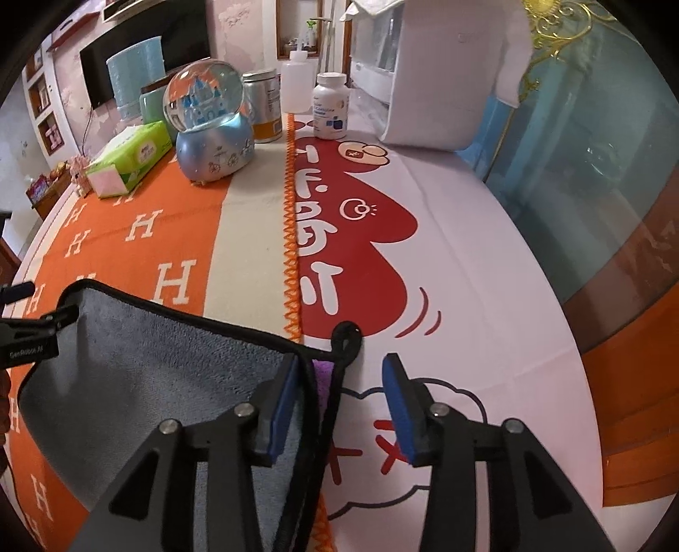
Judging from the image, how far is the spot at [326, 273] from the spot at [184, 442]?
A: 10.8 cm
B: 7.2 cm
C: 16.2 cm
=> C
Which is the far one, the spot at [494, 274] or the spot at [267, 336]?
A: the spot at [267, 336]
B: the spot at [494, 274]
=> B
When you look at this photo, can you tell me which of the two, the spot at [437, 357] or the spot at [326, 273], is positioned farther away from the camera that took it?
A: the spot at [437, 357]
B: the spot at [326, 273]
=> B
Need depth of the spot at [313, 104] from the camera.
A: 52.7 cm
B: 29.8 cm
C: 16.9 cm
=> B
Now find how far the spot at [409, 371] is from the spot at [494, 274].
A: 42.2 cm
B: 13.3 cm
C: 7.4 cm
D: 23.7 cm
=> B
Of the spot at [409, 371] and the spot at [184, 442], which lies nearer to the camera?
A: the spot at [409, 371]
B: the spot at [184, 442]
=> B
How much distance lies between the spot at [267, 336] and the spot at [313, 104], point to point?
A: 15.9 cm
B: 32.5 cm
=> B
